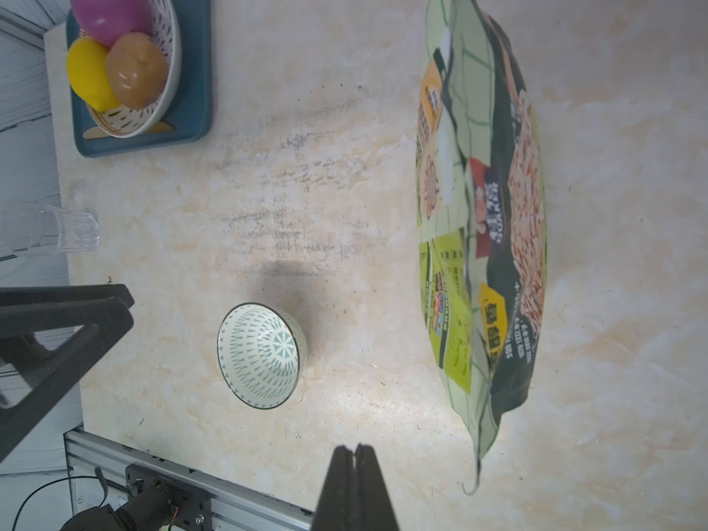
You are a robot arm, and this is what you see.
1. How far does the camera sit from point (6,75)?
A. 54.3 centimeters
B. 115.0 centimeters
A.
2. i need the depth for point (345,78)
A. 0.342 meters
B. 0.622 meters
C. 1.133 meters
A.
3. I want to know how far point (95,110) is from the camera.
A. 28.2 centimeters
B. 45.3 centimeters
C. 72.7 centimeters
B.
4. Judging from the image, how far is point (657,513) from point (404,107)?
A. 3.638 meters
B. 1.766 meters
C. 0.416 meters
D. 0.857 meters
C.
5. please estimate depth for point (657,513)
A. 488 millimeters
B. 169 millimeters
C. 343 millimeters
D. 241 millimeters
D.
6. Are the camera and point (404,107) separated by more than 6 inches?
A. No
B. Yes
B.
